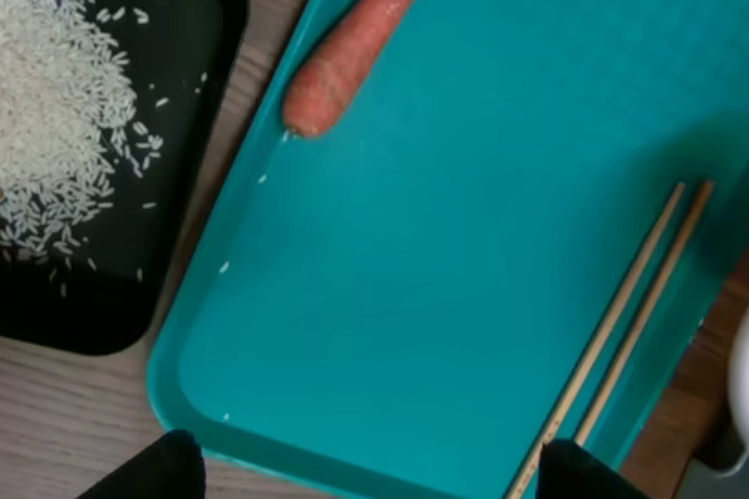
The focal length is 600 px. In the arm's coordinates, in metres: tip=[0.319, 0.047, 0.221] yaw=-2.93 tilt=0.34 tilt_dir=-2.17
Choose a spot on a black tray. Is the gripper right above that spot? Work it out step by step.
Black tray: pixel (2, 302)
Spot straight below the gripper: (262, 222)
Gap right in the picture ≈ -0.124 m
Gap up in the picture ≈ -0.033 m
Picture right, in the arm's axes = (cos(yaw), sin(yaw)) = (cos(-2.93), sin(-2.93)) = (-0.978, -0.210)
Picture up, in the arm's axes = (-sin(yaw), cos(yaw)) = (0.210, -0.978)
Move = gap right · picture right + gap up · picture up = -0.124 · (-0.978, -0.210) + (-0.033) · (0.210, -0.978) = (0.114, 0.058) m
Target = tip + move = (0.319, 0.047) + (0.114, 0.058) = (0.433, 0.105) m
Length of the move = √(0.114² + 0.058²) = 0.128 m
Lined up (within 0.02 m)? 0.128 ≥ 0.02, so no
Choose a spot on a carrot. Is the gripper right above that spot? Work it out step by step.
Carrot: pixel (327, 79)
Spot straight below the gripper: (262, 222)
Gap right in the picture ≈ 0.031 m
Gap up in the picture ≈ 0.071 m
Picture right, in the arm's axes = (cos(yaw), sin(yaw)) = (cos(-2.93), sin(-2.93)) = (-0.978, -0.210)
Picture up, in the arm's axes = (-sin(yaw), cos(yaw)) = (0.210, -0.978)
Move = gap right · picture right + gap up · picture up = 0.031 · (-0.978, -0.210) + 0.071 · (0.210, -0.978) = (-0.015, -0.076) m
Target = tip + move = (0.319, 0.047) + (-0.015, -0.076) = (0.304, -0.029) m
Length of the move = √((-0.015)² + (-0.076)²) = 0.077 m
Lined up (within 0.02 m)? 0.077 ≥ 0.02, so no
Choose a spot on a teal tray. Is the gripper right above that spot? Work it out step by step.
Teal tray: pixel (616, 57)
Spot straight below the gripper: (262, 222)
Gap right in the picture ≈ 0.201 m
Gap up in the picture ≈ 0.089 m
Picture right, in the arm's axes = (cos(yaw), sin(yaw)) = (cos(-2.93), sin(-2.93)) = (-0.978, -0.210)
Picture up, in the arm's axes = (-sin(yaw), cos(yaw)) = (0.210, -0.978)
Move = gap right · picture right + gap up · picture up = 0.201 · (-0.978, -0.210) + 0.089 · (0.210, -0.978) = (-0.178, -0.129) m
Target = tip + move = (0.319, 0.047) + (-0.178, -0.129) = (0.141, -0.082) m
Length of the move = √((-0.178)² + (-0.129)²) = 0.220 m
Lined up (within 0.02 m)? 0.220 ≥ 0.02, so no
